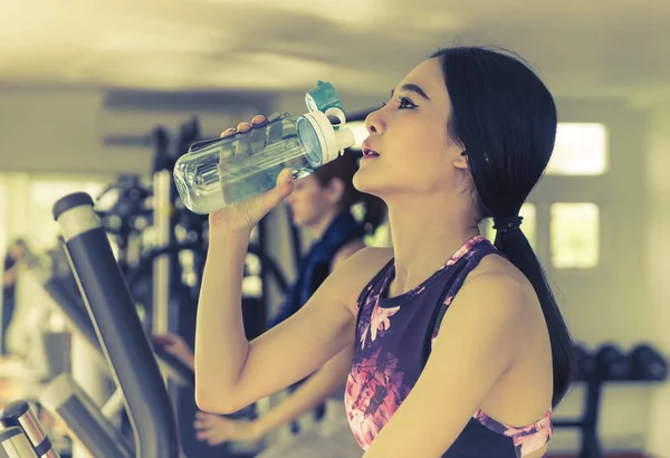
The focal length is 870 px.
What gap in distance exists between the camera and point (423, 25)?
3.77 metres

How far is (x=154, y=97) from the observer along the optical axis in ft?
19.0

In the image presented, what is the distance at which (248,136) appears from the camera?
104 cm

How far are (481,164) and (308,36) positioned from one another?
10.5ft

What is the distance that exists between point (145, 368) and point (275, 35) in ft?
11.2

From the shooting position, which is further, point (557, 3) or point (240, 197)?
point (557, 3)

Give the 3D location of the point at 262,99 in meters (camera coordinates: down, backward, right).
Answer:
(-0.88, -5.91, -0.49)

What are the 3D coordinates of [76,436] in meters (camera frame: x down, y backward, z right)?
(0.20, -0.84, -0.25)

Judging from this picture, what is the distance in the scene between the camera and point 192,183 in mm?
1042

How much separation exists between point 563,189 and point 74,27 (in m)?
3.25

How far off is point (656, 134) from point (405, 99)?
16.6 feet

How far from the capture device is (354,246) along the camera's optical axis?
1909 millimetres

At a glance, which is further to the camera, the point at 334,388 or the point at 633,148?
the point at 633,148

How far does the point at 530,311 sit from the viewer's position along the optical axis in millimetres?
824

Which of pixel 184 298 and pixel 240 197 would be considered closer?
pixel 240 197

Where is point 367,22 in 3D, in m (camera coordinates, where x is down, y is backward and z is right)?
(-0.88, -3.74, 0.14)

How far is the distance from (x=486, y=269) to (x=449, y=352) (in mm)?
106

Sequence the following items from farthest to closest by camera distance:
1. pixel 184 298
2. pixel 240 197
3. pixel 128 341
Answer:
pixel 184 298 > pixel 240 197 > pixel 128 341

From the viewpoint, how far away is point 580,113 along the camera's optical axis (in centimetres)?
573

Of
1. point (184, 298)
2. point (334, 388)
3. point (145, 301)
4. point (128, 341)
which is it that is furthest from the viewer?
point (145, 301)

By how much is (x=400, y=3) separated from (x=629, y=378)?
290 centimetres

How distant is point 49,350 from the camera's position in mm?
4719

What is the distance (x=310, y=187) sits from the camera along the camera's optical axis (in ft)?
6.73
